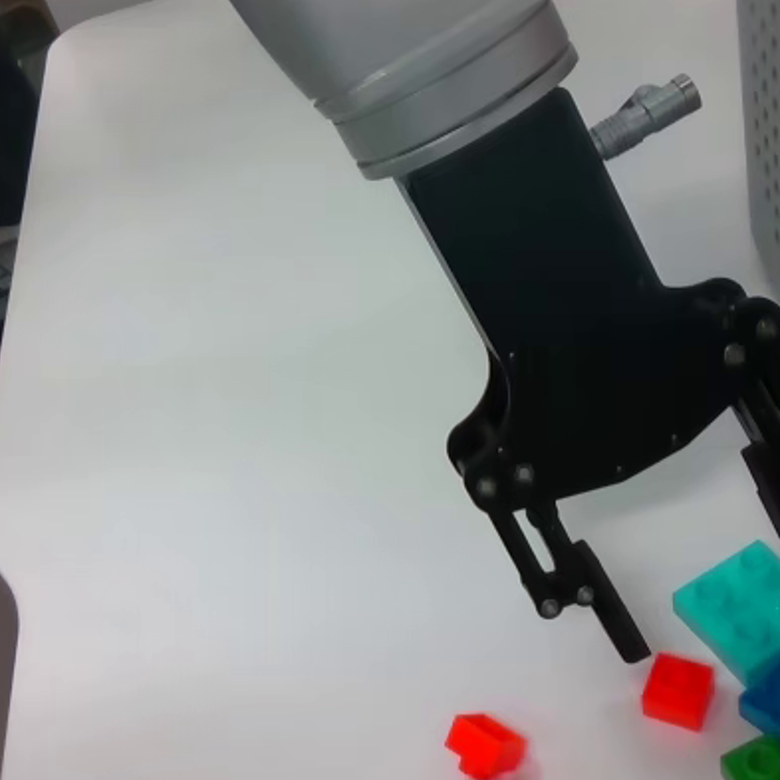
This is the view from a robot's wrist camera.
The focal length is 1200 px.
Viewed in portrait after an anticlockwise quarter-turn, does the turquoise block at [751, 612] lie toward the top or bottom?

top

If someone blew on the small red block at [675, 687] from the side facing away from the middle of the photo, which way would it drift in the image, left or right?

left

